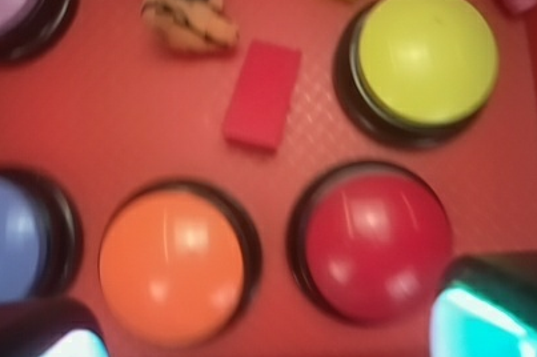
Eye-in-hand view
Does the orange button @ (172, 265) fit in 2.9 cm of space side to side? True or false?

False

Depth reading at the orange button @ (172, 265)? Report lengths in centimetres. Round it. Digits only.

21

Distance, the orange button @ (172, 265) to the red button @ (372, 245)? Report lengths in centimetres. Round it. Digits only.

10

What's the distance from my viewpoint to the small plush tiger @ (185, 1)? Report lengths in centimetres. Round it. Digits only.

22

